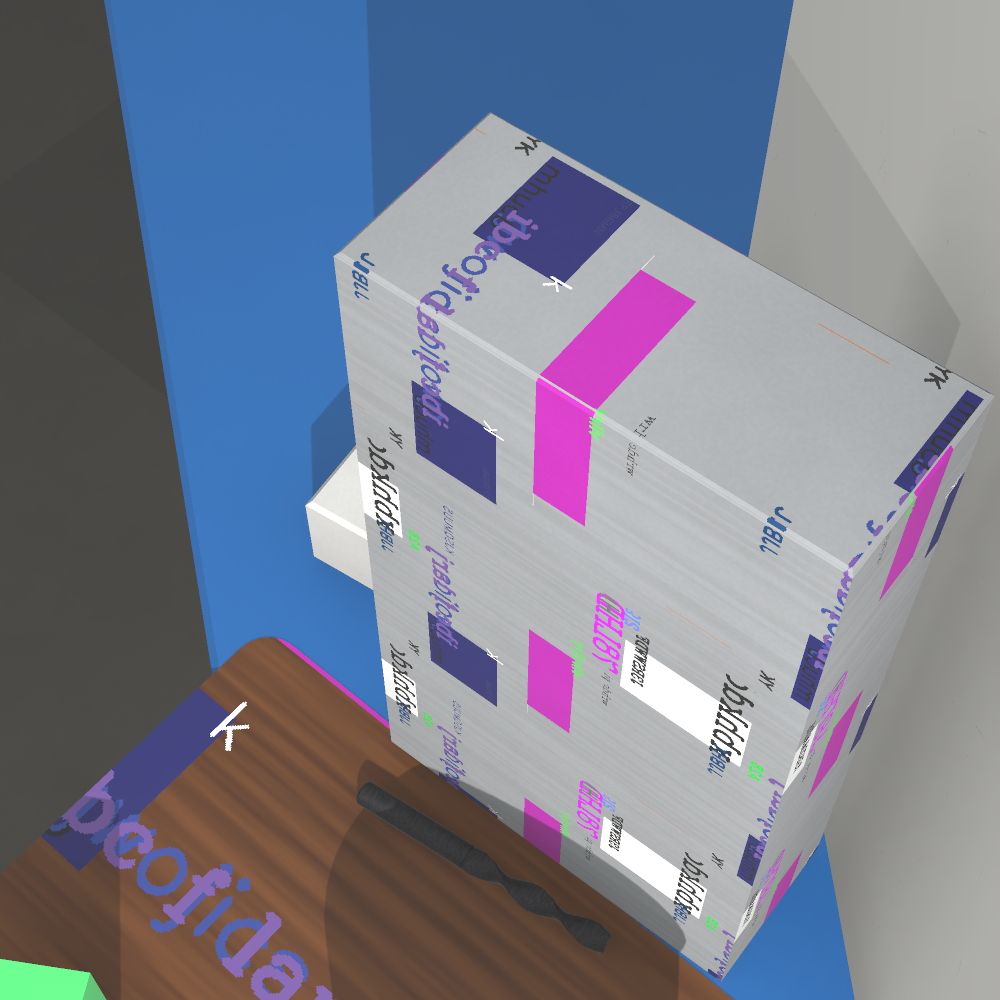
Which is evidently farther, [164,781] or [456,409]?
[164,781]

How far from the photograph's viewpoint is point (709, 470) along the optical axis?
0.252 m

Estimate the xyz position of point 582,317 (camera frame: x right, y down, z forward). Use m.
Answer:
(0.012, -0.027, 0.267)

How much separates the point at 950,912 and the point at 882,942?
0.054m

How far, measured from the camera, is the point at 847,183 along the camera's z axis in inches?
13.78

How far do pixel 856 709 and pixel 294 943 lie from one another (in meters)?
0.144

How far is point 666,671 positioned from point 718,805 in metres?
0.038

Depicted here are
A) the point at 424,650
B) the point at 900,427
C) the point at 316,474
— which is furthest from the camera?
the point at 316,474

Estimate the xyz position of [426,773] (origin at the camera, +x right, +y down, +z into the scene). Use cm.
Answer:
(-1.7, 6.4, 41.7)

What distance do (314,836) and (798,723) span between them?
160mm

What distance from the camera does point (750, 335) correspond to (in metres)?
0.265

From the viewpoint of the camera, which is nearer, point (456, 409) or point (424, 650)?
point (456, 409)

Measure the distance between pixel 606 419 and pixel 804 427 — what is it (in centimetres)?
2.9

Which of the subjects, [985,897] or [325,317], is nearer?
[985,897]

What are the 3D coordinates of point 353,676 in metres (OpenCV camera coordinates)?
(-0.036, 0.043, 0.432)

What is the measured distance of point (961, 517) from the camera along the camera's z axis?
28.8 cm

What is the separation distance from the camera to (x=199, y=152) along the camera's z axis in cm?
52.6

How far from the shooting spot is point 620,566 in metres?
0.285

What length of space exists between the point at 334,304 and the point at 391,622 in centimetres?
15.2

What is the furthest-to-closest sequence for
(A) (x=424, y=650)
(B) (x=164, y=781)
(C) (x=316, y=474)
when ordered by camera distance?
(C) (x=316, y=474)
(B) (x=164, y=781)
(A) (x=424, y=650)

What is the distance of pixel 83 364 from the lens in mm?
1361

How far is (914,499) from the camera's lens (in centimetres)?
25.1

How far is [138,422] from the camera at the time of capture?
52.40 inches
